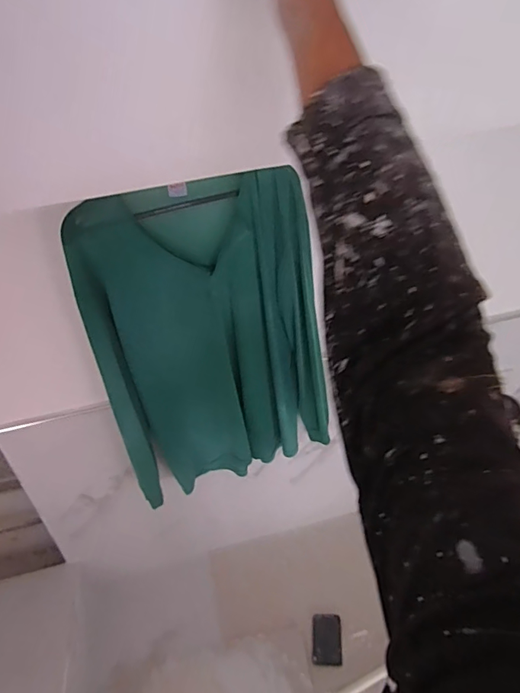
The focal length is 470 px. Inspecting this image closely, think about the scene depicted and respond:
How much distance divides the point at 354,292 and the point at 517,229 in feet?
4.683

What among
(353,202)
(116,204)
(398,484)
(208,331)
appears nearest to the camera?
(398,484)

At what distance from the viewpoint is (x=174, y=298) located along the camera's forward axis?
923 millimetres

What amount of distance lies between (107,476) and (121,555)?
24.7cm

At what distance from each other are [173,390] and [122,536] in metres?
0.519

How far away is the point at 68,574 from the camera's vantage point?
1.267 metres

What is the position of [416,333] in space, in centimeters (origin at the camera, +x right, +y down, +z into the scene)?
(8.4, -0.7, 25.1)

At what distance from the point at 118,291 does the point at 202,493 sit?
2.213 ft

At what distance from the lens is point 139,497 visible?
48.27 inches

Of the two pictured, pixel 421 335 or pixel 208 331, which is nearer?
pixel 421 335

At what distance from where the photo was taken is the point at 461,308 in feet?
0.816

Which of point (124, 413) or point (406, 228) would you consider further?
point (124, 413)

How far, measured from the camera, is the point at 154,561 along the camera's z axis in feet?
4.225

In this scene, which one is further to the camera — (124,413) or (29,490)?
(29,490)

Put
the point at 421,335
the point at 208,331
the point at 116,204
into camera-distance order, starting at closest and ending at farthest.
1. the point at 421,335
2. the point at 116,204
3. the point at 208,331

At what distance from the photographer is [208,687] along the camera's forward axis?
1.087 meters

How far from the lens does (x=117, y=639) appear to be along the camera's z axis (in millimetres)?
1260

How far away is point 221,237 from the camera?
2.892 feet

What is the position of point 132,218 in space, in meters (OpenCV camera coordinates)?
(-0.223, -0.225, 0.819)

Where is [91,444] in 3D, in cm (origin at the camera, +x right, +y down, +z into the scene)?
(-42.3, 24.6, 117.3)

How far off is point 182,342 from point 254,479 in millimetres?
520

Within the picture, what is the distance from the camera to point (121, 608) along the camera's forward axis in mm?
1270

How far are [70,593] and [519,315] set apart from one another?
4.542 feet
